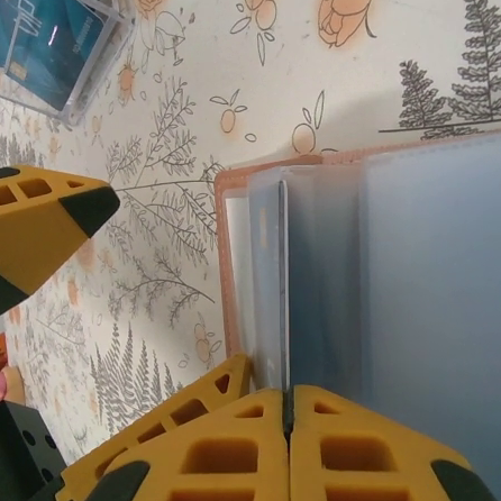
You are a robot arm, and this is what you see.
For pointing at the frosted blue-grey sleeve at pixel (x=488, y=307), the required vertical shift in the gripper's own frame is up.
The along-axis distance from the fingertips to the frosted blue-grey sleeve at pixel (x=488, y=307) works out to 0.006 m.
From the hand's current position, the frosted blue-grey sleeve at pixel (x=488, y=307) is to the right.
